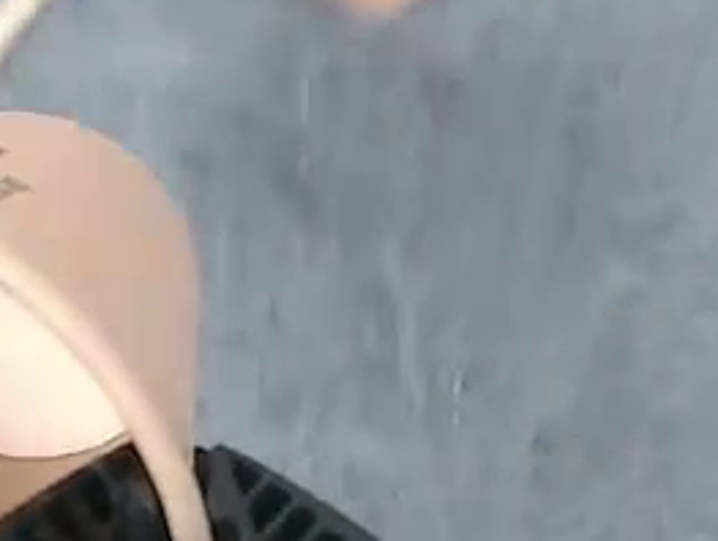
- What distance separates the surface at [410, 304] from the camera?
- The camera is 32.5 cm from the surface at [410, 304].
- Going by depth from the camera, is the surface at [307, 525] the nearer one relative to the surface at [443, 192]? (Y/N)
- Y.
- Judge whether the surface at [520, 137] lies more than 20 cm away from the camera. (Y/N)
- Y.
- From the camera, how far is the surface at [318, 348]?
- I'd say 31.9 cm.
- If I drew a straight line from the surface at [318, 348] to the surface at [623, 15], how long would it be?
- Looks like 12.6 cm.
